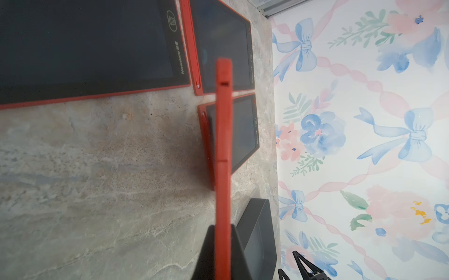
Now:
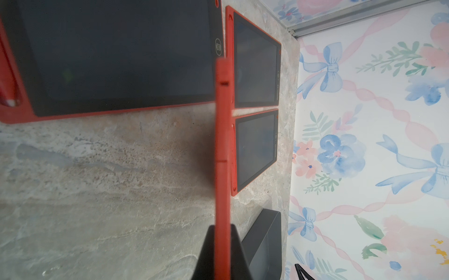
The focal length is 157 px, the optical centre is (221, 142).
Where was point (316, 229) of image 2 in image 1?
[306, 210]
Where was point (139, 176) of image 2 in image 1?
[80, 186]
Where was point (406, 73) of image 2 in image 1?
[376, 43]
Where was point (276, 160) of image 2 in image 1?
[258, 147]
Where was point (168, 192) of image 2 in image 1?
[127, 200]
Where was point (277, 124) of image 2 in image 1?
[256, 109]
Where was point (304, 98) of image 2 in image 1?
[281, 80]
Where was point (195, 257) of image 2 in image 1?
[177, 265]
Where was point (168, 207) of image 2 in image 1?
[130, 217]
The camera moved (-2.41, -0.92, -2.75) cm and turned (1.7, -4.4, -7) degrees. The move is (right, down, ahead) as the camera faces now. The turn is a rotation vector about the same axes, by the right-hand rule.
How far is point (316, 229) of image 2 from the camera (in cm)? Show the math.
Match in image 1: (306, 210)
Lens distortion: small, but non-square pixels can throw off triangulation
Depth by eye ≈ 64.5 cm
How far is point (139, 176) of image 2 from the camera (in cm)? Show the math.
Match in image 1: (80, 186)
Lens distortion: small
Corrected for the turn = (80, 186) rotated by (-1.7, 4.4, 7) degrees = (95, 172)
Shift in x = 95 - 139 = -44 px
Pixels from centre = 95 - 221 = -126 px
Depth = (focal length * move right - pixels from centre * move ahead) / shift = (157 * (-2.41) - (-126) * (-2.75)) / (-44) = (-378.37 - 346.5) / (-44) = -724.87 / (-44) = 16.5 cm
